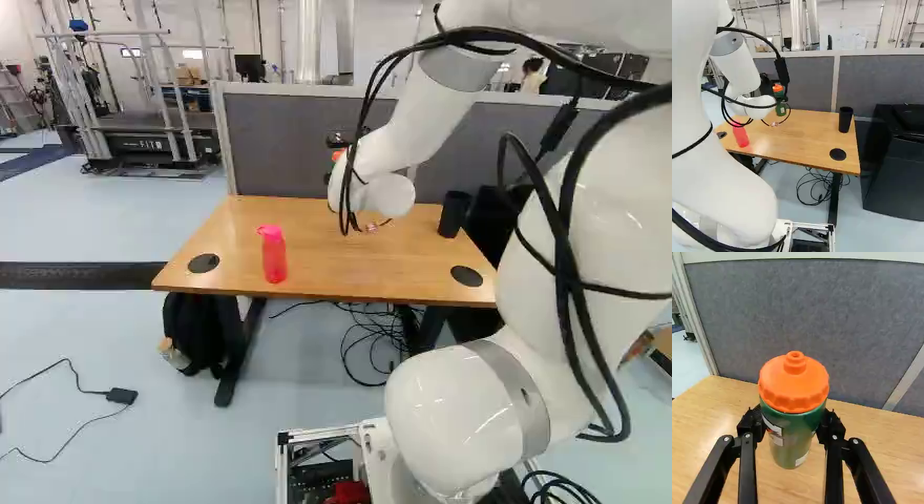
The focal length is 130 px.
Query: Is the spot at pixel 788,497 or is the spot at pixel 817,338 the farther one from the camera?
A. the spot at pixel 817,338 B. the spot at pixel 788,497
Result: A
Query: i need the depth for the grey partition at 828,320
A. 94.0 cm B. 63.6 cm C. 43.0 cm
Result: C
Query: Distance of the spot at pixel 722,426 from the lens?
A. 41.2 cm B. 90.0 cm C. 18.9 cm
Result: A
